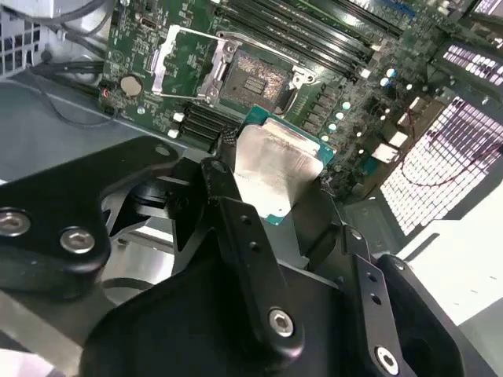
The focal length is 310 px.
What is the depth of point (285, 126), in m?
0.138
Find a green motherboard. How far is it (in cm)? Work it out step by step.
Position in the image: (338, 67)
Edges: (100, 98), (427, 98)
Span in the image = 427 - 100 = 327 px
Physical span: about 32.9 cm
Depth = focal length * physical span / span in the image = 310 * 32.9 / 327 = 31.2 cm
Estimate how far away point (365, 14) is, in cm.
26.8
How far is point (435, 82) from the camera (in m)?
0.297
